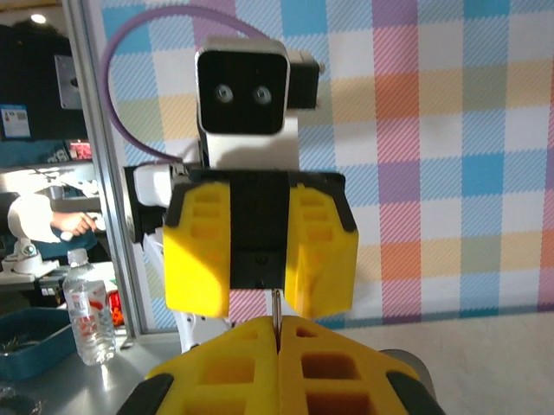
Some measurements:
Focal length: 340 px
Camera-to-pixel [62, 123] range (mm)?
777 millimeters

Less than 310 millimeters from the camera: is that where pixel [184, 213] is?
yes

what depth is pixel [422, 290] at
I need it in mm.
757 millimeters

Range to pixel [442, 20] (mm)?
648 millimeters

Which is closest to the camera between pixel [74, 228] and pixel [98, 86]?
pixel [98, 86]

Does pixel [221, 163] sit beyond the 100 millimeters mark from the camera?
yes

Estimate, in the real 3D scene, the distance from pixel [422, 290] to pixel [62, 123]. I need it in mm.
903 millimeters

